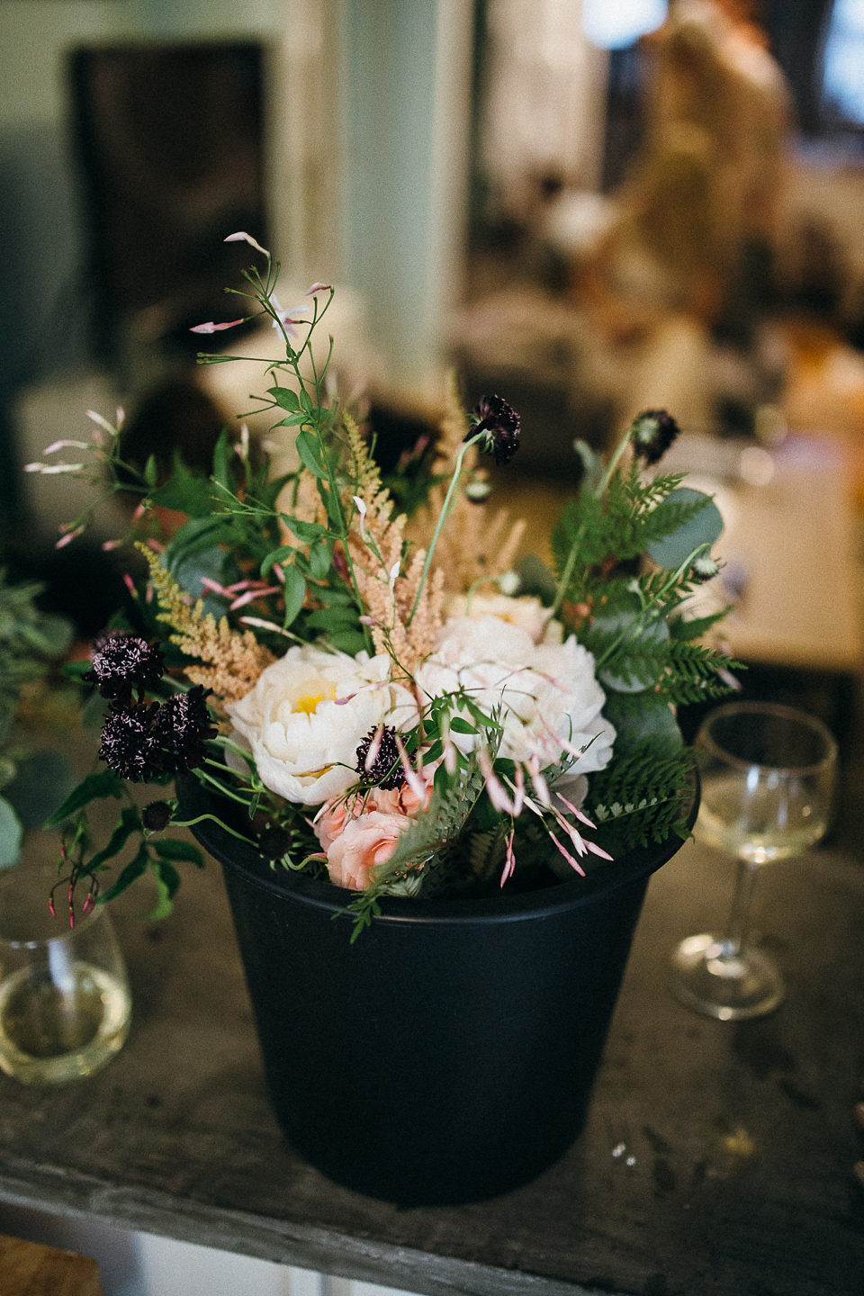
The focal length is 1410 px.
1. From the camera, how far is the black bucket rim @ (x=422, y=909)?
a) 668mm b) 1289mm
a
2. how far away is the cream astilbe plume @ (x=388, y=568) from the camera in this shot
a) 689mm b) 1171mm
a
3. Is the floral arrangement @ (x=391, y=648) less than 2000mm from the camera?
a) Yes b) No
a
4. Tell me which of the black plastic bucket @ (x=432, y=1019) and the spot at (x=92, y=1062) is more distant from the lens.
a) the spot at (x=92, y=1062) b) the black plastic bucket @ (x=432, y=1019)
a
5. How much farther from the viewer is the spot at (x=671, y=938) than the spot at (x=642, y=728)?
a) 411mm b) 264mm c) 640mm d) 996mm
b
